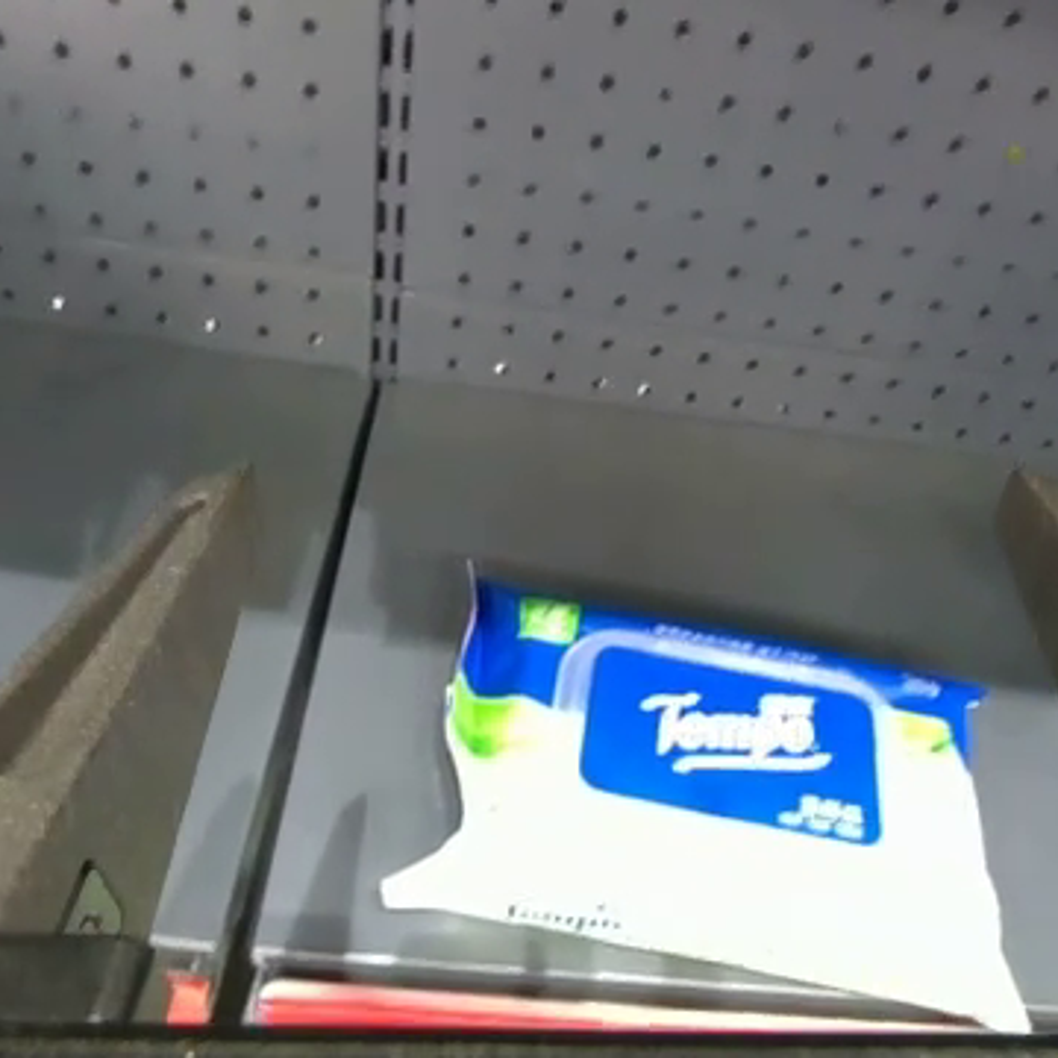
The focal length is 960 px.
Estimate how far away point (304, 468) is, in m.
0.439
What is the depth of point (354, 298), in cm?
46.8
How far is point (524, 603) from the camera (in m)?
0.350
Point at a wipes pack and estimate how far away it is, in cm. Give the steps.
Pixel: (715, 783)
Opposite edges: (446, 745), (983, 852)
Apparent size = sqrt((983 - 446)^2 + (852 - 745)^2) = 548 px
Physical size: about 17.7 cm
Distance = focal length * physical size / apparent size = 960 * 17.7 / 548 = 31.0 cm
